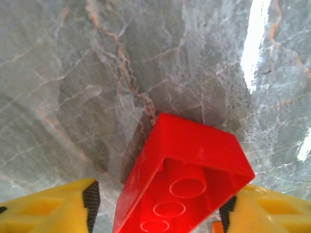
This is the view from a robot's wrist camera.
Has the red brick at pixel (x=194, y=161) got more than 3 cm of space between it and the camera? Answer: yes
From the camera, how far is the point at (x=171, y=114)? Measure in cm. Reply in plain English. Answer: The point at (x=171, y=114) has a depth from the camera of 7.3 cm.
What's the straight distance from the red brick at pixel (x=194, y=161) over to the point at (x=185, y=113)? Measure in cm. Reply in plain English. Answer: The distance separating the red brick at pixel (x=194, y=161) and the point at (x=185, y=113) is roughly 2.4 cm.
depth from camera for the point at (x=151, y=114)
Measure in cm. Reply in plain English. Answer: The distance from the camera to the point at (x=151, y=114) is 7.3 cm.
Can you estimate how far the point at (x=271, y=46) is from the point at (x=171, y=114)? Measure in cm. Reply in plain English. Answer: Taking depth into account, the point at (x=171, y=114) and the point at (x=271, y=46) are 3.9 cm apart.
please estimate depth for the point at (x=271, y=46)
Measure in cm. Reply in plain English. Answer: The depth at the point at (x=271, y=46) is 5.8 cm.
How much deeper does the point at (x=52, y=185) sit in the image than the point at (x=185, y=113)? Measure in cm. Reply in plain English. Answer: How much farther the point at (x=52, y=185) is than the point at (x=185, y=113) from the camera: 2.8 cm.
